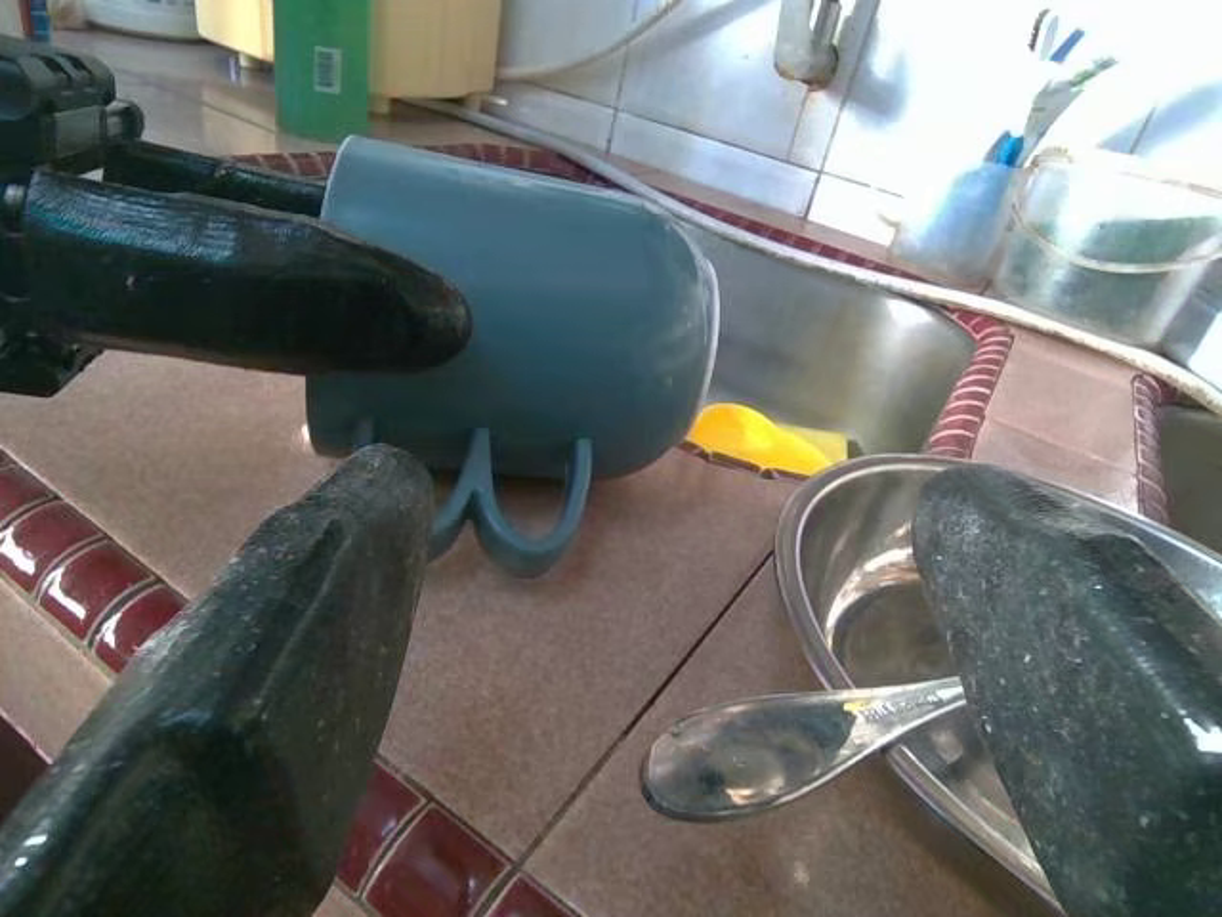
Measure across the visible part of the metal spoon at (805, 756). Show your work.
True size ≈ 1.3 cm
Endpoints: (793, 695), (812, 790)
Size in the image = √((812 - 793)² + (790 - 695)²) = 97 px
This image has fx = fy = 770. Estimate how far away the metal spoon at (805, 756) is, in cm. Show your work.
Depth = focal length · true size / size in the image = 770 · 1.3 / 97 = 10.3 cm
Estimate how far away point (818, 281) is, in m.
0.533
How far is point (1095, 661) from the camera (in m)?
0.067
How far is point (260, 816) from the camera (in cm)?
5.8
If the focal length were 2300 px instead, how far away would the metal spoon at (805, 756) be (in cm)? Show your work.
Depth = focal length · true size / size in the image = 2300 · 1.3 / 97 = 30.8 cm
